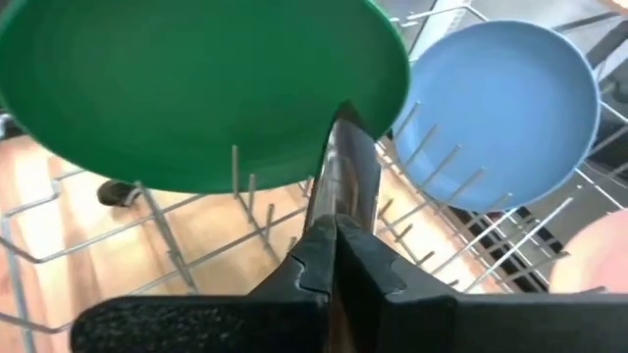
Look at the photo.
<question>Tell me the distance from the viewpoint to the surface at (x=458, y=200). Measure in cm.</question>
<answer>Around 35.9 centimetres</answer>
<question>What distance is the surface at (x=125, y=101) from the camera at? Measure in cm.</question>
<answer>Around 19.6 centimetres</answer>
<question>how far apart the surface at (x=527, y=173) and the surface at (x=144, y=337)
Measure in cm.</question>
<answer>Around 36.3 centimetres</answer>
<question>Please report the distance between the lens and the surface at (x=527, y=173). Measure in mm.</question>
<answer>Around 314 millimetres</answer>
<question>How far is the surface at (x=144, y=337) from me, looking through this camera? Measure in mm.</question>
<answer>Around 35 millimetres</answer>
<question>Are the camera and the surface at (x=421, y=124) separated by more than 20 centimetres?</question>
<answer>Yes</answer>
